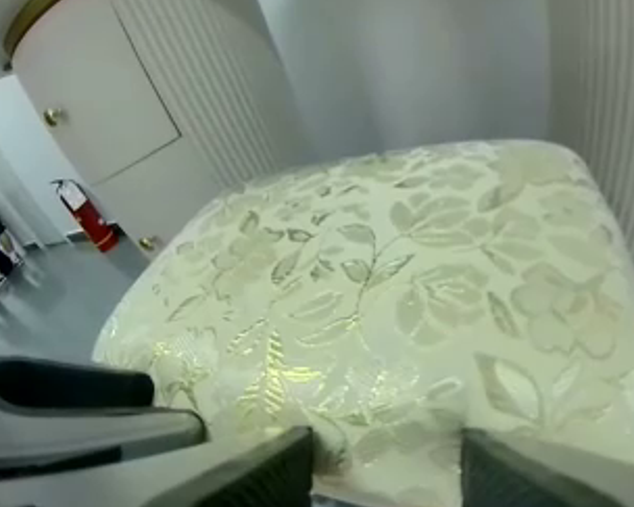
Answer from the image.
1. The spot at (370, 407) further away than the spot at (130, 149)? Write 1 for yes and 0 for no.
0
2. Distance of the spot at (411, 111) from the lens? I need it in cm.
64.0 centimeters or so.
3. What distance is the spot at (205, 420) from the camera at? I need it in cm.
The depth is 13.1 centimeters.
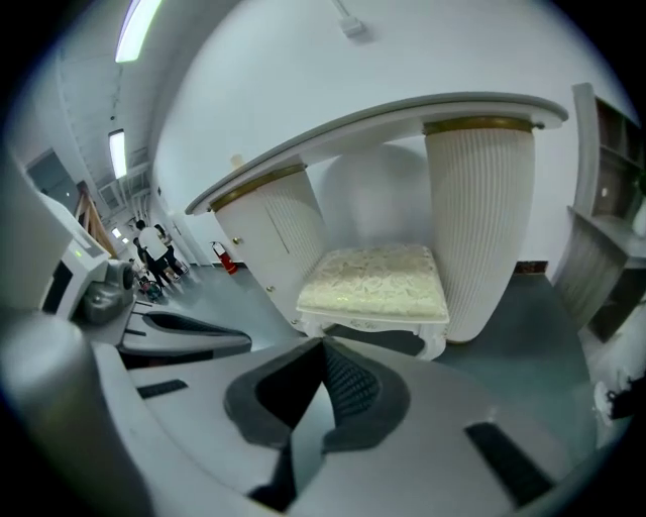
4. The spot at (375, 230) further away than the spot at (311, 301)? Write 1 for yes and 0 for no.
1
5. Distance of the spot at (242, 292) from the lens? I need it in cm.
139.5 centimeters or so.
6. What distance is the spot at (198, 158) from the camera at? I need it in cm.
The depth is 106.3 centimeters.
